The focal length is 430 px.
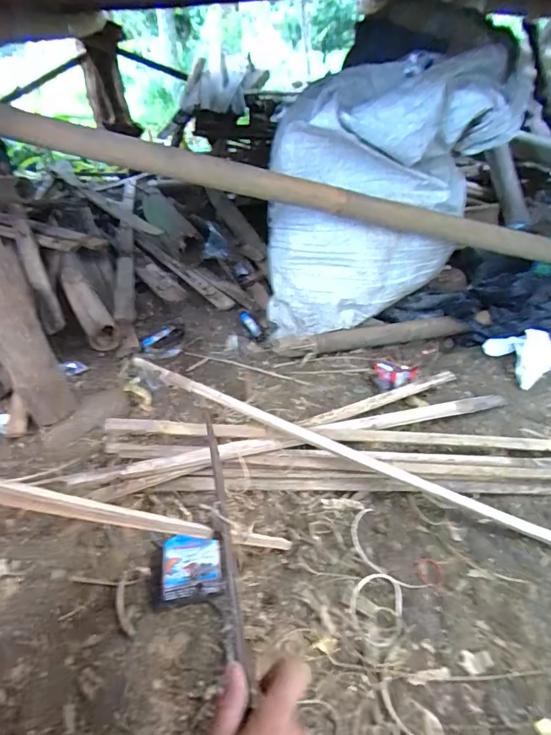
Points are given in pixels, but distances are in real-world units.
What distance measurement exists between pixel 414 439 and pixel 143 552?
0.411 m

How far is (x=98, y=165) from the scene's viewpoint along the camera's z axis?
1.993 meters

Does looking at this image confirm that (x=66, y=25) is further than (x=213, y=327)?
Yes

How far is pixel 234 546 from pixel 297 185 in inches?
20.89

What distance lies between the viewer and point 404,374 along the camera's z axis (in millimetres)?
808

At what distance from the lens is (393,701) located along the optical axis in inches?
16.98

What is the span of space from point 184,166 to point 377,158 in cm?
34.0

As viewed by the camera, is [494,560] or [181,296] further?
[181,296]

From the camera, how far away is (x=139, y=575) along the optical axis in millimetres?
524

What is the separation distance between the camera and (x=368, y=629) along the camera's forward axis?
47.4cm

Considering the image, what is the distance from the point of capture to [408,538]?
0.552 meters

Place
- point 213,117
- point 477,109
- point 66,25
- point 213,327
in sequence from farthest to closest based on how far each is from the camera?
point 213,117
point 66,25
point 213,327
point 477,109

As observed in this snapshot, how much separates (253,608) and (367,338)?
1.736 ft

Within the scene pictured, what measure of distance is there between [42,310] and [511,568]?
34.64 inches

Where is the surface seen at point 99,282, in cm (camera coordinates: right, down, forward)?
(-40.1, -19.4, 97.7)

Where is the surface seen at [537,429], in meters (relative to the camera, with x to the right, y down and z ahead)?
(0.420, 0.099, 0.687)

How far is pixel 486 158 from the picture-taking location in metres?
1.221

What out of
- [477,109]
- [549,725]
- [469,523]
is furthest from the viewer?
[477,109]

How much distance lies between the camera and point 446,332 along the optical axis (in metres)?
0.870

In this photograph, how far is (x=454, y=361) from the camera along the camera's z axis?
0.813 meters

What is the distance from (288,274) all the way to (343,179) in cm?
19.7

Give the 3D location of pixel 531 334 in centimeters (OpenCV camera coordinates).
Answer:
(47.1, -6.0, 78.7)
